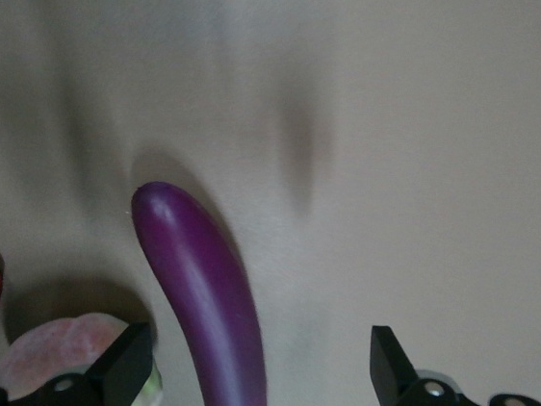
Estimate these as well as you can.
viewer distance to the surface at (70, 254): 19.6 centimetres
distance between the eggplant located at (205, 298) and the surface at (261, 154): 7.8 centimetres
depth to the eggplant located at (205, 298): 18.4 centimetres
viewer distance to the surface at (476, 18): 18.6 centimetres
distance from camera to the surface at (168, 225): 17.1 centimetres
